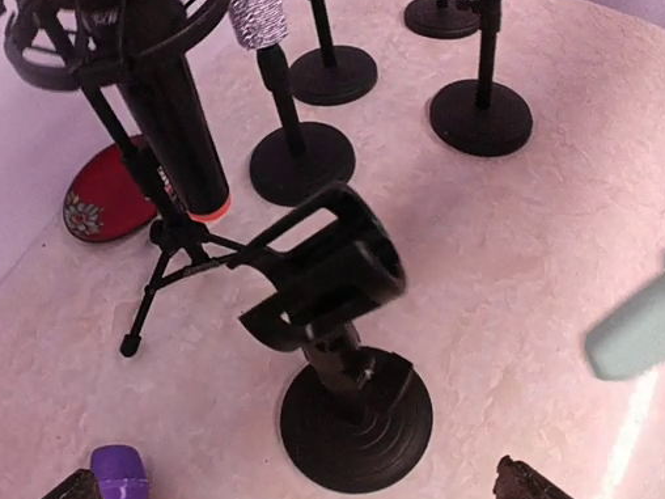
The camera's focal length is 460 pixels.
Which horizontal direction in the frame leads the round-based stand at (498, 130) to the purple microphone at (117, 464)?
Left.
relative to the purple microphone, is the round-based stand at (498, 130) down or up in the photo
Up.
